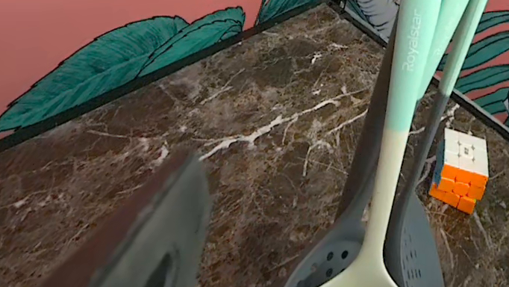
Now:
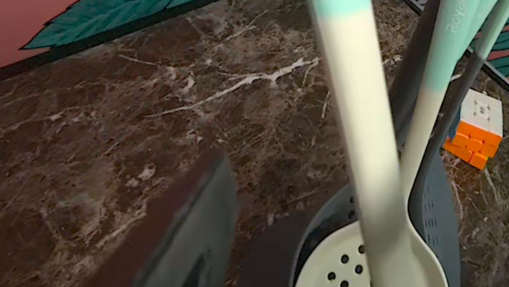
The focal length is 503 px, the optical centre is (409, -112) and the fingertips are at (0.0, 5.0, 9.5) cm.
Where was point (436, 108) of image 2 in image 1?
[401, 147]
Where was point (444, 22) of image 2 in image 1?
[400, 61]
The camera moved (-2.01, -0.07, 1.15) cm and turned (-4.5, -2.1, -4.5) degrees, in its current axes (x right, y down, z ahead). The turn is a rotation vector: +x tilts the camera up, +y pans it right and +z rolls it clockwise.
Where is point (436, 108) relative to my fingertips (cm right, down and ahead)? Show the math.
Match in image 1: (401, 147)
Lens distortion: small
With the camera's turn undone = (401, 147) rotated by (4.5, 2.1, 4.5) degrees = (401, 98)
Disparity in x = 401 − 436 = -35 px
Pixels from centre = 401 − 409 = -8 px
Depth = (focal length × move right − pixels from centre × move ahead) / disparity = (503 × (-2.01) − (-8) × 1.15) / (-35) = (-1011.03 − (-9.2)) / (-35) = -1001.83 / (-35) = 28.6 cm
Right of the camera ≈ 1.5 cm
Down from the camera ≈ 11.8 cm
From the fingertips = (right, down, depth) − fingertips = (1.5, 11.8, 28.6) − (0.0, 5.0, 9.5) = (1.5, 6.8, 19.1) cm
Between the fingers? no
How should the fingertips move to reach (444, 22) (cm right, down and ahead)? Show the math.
Match in image 1: (400, 61)
Lens distortion: small
With the camera's turn undone = (400, 61) rotated by (4.5, 2.1, 4.5) degrees = (407, 17)
Disparity in x = 407 − 444 = -37 px
Pixels from centre = 407 − 409 = -2 px
Depth = (focal length × move right − pixels from centre × move ahead) / disparity = (503 × (-2.01) − (-2) × 1.15) / (-37) = (-1011.03 − (-2.3)) / (-37) = -1008.73 / (-37) = 27.3 cm
Right of the camera ≈ 1.9 cm
Down from the camera ≈ 6.8 cm
From the fingertips = (right, down, depth) − fingertips = (1.9, 6.8, 27.3) − (0.0, 5.0, 9.5) = (1.9, 1.8, 17.8) cm
Between the fingers? no
